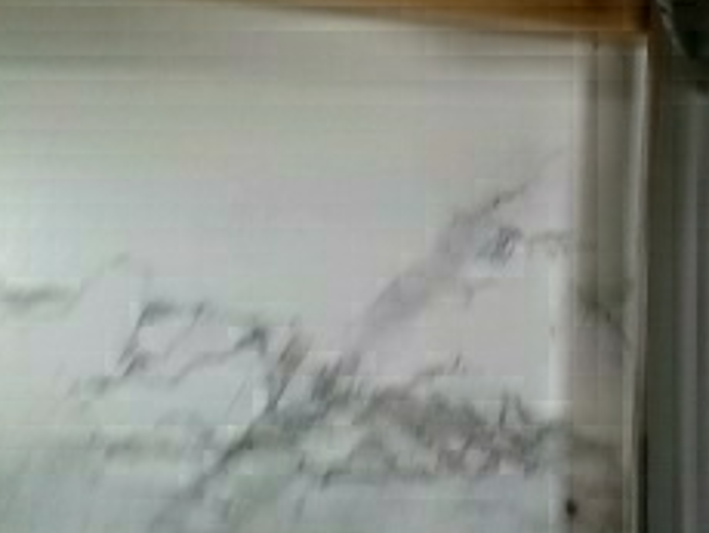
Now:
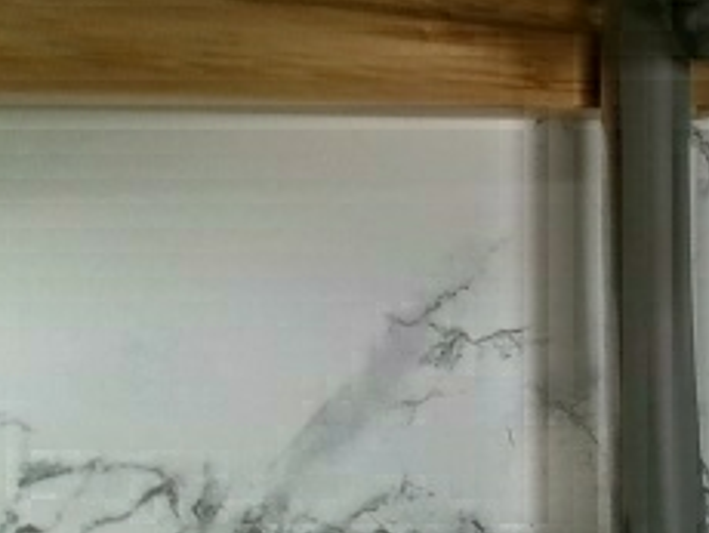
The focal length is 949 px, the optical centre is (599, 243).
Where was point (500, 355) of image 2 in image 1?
[548, 255]
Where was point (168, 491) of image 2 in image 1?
[260, 339]
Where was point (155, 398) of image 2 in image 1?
[254, 258]
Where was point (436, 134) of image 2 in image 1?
[504, 50]
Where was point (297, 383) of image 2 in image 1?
[372, 259]
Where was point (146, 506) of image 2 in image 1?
[241, 350]
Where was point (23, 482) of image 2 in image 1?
[143, 315]
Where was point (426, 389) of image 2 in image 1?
[483, 278]
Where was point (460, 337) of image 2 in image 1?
[514, 234]
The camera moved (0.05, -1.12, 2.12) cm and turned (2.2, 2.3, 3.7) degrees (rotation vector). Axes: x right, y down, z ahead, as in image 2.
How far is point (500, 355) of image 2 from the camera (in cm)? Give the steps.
Same point in image 1: (548, 255)
Lens distortion: small
With the camera's turn undone = (548, 255) rotated by (-2.2, -2.3, -3.7) degrees = (512, 296)
Parallax in y = 296 - 355 = -59 px
Pixels from centre = 296 - 243 = 53 px
Depth = (focal length * move down - pixels from centre * move ahead) / parallax = (949 * (-1.12) - 53 * 2.12) / (-59) = (-1062.88 - 112.36) / (-59) = -1175.24 / (-59) = 19.9 cm
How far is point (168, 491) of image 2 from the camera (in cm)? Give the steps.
Same point in image 1: (260, 339)
Lens distortion: small
With the camera's turn undone = (260, 339) rotated by (-2.2, -2.3, -3.7) degrees = (223, 401)
Parallax in y = 401 - 491 = -90 px
Pixels from centre = 401 - 243 = 158 px
Depth = (focal length * move down - pixels from centre * move ahead) / parallax = (949 * (-1.12) - 158 * 2.12) / (-90) = (-1062.88 - 334.96) / (-90) = -1397.84 / (-90) = 15.5 cm
